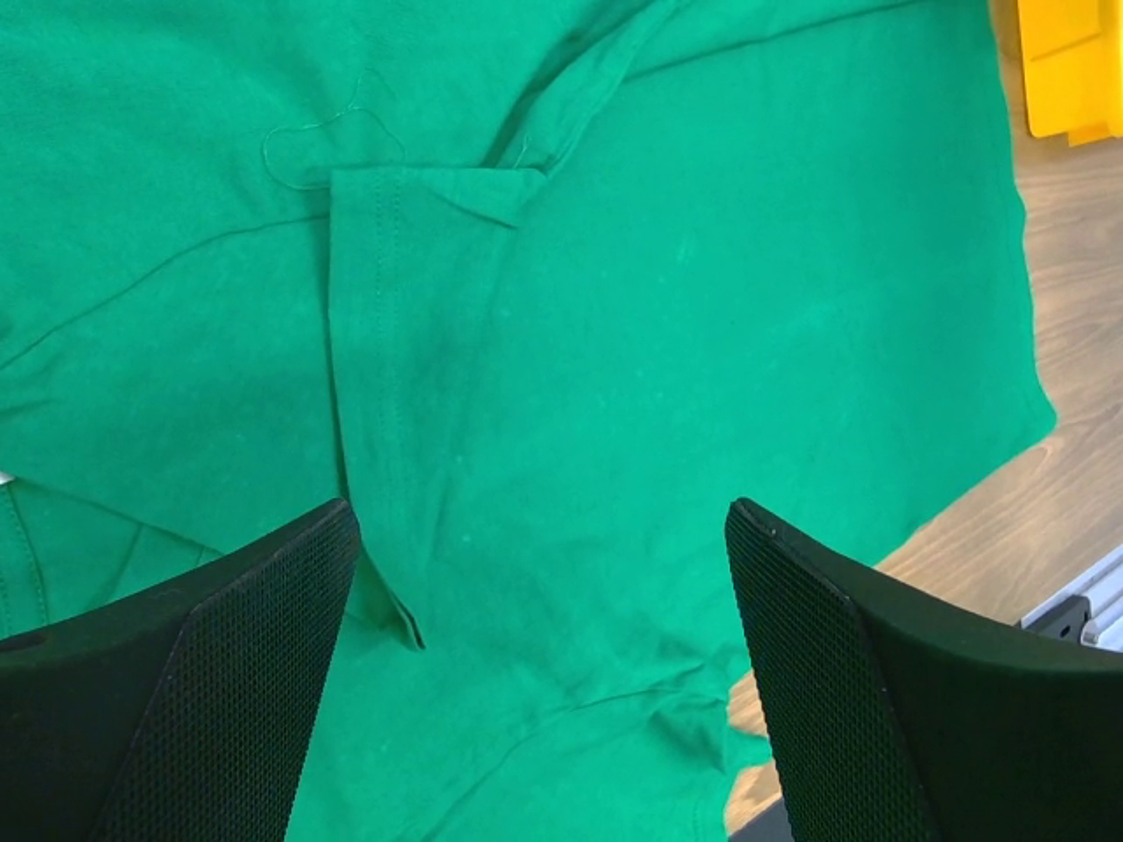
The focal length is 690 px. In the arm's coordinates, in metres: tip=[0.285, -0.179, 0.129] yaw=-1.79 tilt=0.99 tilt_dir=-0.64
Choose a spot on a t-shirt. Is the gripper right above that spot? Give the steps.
T-shirt: pixel (536, 281)
Going straight down, the gripper lands at: (383, 472)
Gap right in the image ≈ 0.063 m
Gap up in the image ≈ 0.075 m
Image right, in the arm's axes = (cos(yaw), sin(yaw)) = (cos(-1.79), sin(-1.79)) = (-0.217, -0.976)
Image up, in the arm's axes = (-sin(yaw), cos(yaw)) = (0.976, -0.217)
Move = gap right * image right + gap up * image up = 0.063 * (-0.217, -0.976) + 0.075 * (0.976, -0.217) = (0.060, -0.078) m
Target = tip + move = (0.285, -0.179) + (0.060, -0.078) = (0.345, -0.257) m
Length of the move = sqrt(0.060^2 + (-0.078)^2) = 0.098 m
Lined up (within 0.02 m)? 0.098 >= 0.02, so no
